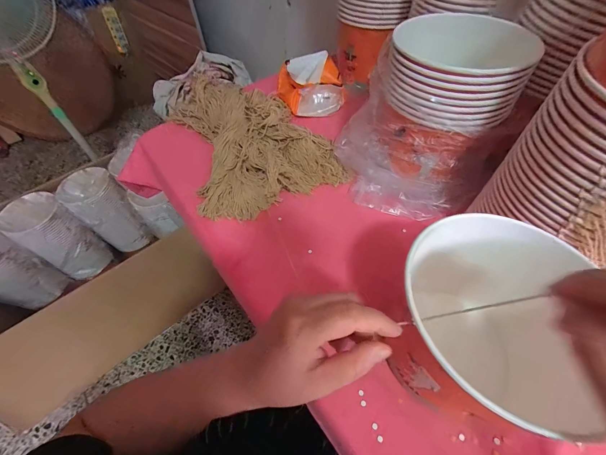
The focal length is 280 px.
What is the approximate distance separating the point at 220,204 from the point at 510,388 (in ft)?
1.384

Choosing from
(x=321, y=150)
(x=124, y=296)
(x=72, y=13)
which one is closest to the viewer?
(x=321, y=150)

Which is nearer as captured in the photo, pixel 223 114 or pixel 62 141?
pixel 223 114

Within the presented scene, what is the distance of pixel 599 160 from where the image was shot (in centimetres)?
21.1

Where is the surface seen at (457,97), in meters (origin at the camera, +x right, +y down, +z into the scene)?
(0.170, -0.143, 0.305)

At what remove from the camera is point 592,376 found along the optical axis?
12.7 centimetres

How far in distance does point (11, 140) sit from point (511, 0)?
2.631 metres

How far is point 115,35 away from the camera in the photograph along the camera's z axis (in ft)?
5.876

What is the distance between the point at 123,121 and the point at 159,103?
114.6 cm

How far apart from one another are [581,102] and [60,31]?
2032 mm

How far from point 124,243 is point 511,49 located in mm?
1250

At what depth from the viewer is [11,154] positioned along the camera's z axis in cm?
172.5

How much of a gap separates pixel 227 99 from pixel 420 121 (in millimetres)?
361

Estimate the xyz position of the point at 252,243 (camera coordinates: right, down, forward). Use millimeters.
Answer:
(-74, 24, 404)

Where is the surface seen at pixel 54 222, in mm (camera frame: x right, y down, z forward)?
(-771, -16, 856)

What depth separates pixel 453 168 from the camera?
1.231 ft

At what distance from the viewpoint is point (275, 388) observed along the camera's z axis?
0.646ft

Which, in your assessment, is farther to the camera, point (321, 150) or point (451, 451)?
point (321, 150)

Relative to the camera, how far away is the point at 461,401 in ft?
0.918

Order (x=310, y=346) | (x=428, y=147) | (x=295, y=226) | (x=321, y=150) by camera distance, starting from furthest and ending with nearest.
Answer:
(x=321, y=150)
(x=295, y=226)
(x=428, y=147)
(x=310, y=346)

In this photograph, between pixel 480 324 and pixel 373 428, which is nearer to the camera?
pixel 373 428

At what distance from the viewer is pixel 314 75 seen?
1.811 ft

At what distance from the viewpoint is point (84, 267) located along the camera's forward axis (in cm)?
101.7
